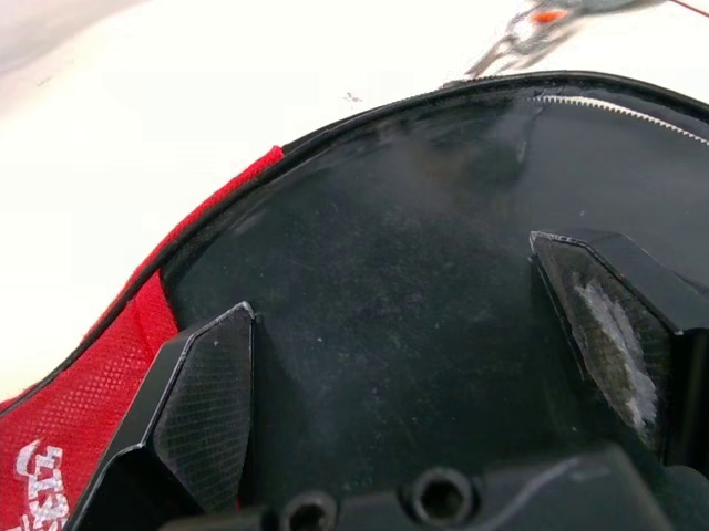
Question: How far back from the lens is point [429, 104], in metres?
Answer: approx. 0.13 metres

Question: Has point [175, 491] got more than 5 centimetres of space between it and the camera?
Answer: yes

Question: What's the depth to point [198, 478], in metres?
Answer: approx. 0.07 metres

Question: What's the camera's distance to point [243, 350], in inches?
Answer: approx. 4 inches

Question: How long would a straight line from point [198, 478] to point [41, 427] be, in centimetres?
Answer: approx. 5 centimetres

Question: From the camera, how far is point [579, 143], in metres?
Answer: approx. 0.11 metres

